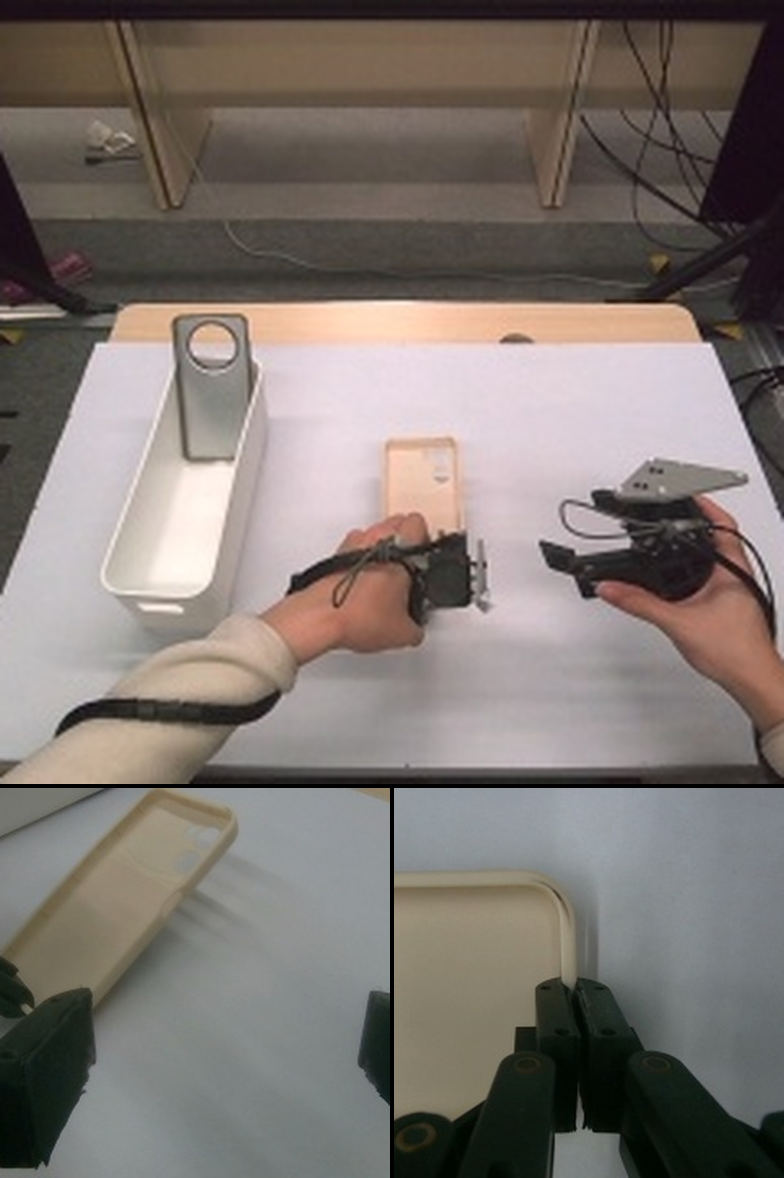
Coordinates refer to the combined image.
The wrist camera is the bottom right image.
Distance of the spot at (706, 909) relative to the spot at (729, 972)?
[A] 4.3 cm
[B] 2.1 cm

B

Based on this photo, what's the distance between the spot at (748, 917) and the spot at (694, 868)?
[A] 4.8 cm
[B] 3.2 cm
[C] 2.2 cm

C

Estimate the camera's range to the spot at (594, 893).
[A] 11.6 cm
[B] 6.4 cm

A

Distance from camera to the spot at (706, 909): does it exceed 20 cm?
[A] No
[B] Yes

A

How far into the scene is the spot at (448, 852), counting from the camera?
[A] 6.3 cm
[B] 3.3 cm
[C] 11.9 cm
[D] 1.8 cm

C

Give me the depth of the spot at (729, 972).
[A] 11.4 cm
[B] 19.5 cm
[C] 6.7 cm

A

How distant is the spot at (435, 940) from the spot at (448, 852)?
[A] 3.2 cm
[B] 4.7 cm

A

The spot at (748, 917) — depth?
[A] 5.3 cm
[B] 11.1 cm
[C] 23.4 cm

B

